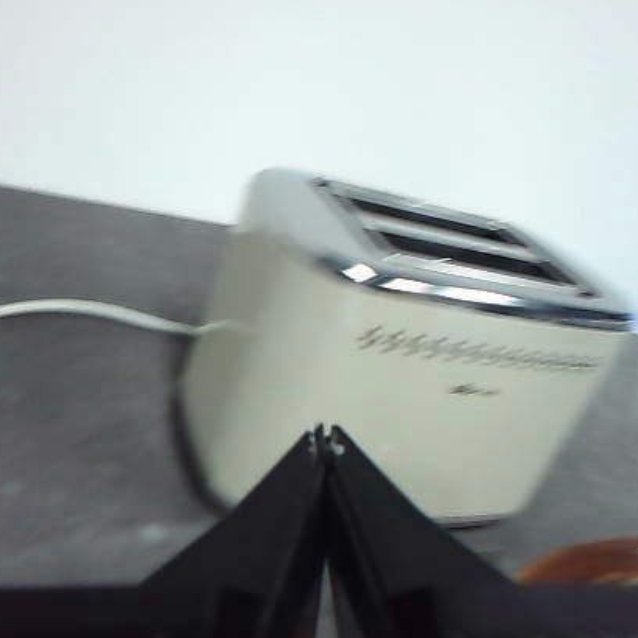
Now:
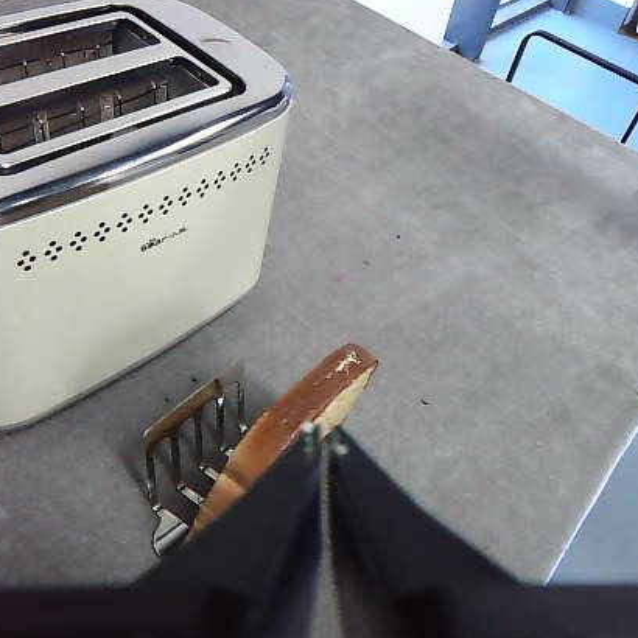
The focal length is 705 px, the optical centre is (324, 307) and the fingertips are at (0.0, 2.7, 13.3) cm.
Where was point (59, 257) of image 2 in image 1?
[390, 353]
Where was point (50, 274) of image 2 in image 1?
[375, 365]
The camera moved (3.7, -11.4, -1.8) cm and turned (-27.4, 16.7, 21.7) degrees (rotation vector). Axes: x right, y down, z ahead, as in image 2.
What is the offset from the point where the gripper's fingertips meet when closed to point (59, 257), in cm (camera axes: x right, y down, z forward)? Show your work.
Match in image 1: (390, 353)
Lens distortion: small
Corrected for the turn = (390, 353) rotated by (27.4, -16.7, -21.7) degrees = (124, 13)
Disparity in y = 13 - 257 = -244 px
Pixels from centre = 13 - 307 = -294 px
Depth = (focal length × move down - pixels from centre × move ahead) / disparity = (705 × (-11.4) - (-294) × (-1.8)) / (-244) = (-8037 - 529.2) / (-244) = -8566.2 / (-244) = 35.1 cm
Right of the camera = (x - centre x) × depth / focal length = (59 - 324) × 35.1 / 705 = -13.2 cm
Down from the camera = (y - centre y) × depth / focal length = (257 - 307) × 35.1 / 705 = -2.5 cm
Offset = (right, down, depth) - fingertips = (-13.2, -2.5, 35.1) - (0.0, 2.7, 13.3) = (-13.2, -5.2, 21.8) cm
Between the fingers? no
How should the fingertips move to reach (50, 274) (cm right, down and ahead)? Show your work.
Match in image 1: (375, 365)
Lens distortion: small
Corrected for the turn = (375, 365) rotated by (27.4, -16.7, -21.7) degrees = (114, 32)
Disparity in y = 32 - 274 = -242 px
Pixels from centre = 32 - 307 = -275 px
Depth = (focal length × move down - pixels from centre × move ahead) / disparity = (705 × (-11.4) - (-275) × (-1.8)) / (-242) = (-8037 - 495) / (-242) = -8532 / (-242) = 35.3 cm
Right of the camera = (x - centre x) × depth / focal length = (50 - 324) × 35.3 / 705 = -13.7 cm
Down from the camera = (y - centre y) × depth / focal length = (274 - 307) × 35.3 / 705 = -1.7 cm
Offset = (right, down, depth) - fingertips = (-13.7, -1.7, 35.3) - (0.0, 2.7, 13.3) = (-13.7, -4.4, 22.0) cm
Between the fingers? no
